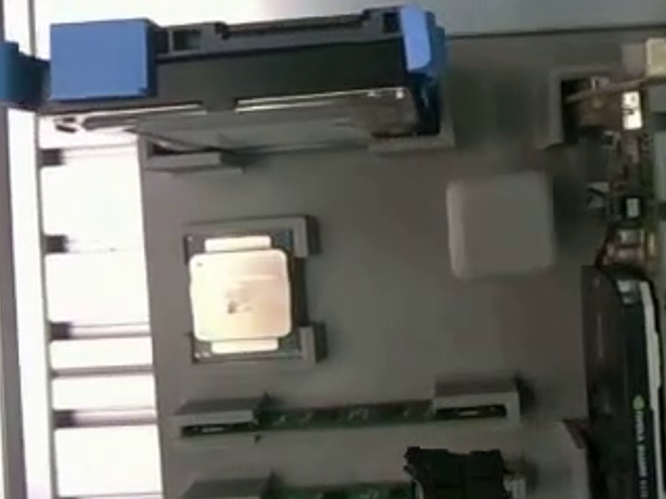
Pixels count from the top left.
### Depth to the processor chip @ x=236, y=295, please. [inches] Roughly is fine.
14 inches.

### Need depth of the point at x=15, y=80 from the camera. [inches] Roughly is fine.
9 inches.

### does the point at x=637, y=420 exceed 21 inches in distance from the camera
No.

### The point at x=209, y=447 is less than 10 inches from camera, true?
No.

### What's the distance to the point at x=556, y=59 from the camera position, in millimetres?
351 millimetres.

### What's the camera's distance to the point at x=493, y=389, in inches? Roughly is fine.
14 inches.

